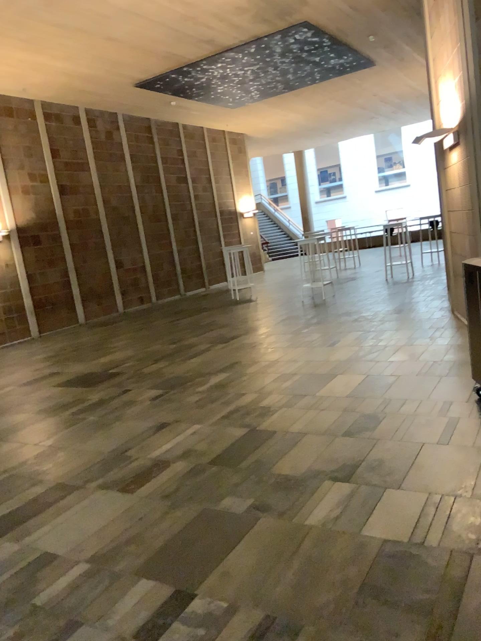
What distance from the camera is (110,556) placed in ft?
8.42

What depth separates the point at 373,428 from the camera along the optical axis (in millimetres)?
3627

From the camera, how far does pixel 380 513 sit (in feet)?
8.47

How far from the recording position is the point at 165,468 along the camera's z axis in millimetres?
3492

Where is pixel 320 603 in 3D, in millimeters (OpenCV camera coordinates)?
(303, 1091, 2037)

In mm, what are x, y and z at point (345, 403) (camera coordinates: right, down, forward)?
(824, 668, 4203)

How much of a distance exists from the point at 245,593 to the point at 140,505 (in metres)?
1.05

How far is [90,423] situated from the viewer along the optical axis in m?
4.62

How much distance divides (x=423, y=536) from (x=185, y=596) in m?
1.07

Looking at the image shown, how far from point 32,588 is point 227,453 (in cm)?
148

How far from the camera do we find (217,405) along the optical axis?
15.2 ft

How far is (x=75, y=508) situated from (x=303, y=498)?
1334 millimetres

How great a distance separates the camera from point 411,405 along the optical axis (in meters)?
3.93

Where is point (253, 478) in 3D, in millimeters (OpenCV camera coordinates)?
(69, 950, 3164)

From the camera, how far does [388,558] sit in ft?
7.36

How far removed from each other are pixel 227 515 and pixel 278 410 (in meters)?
1.57

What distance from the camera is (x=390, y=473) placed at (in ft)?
9.73
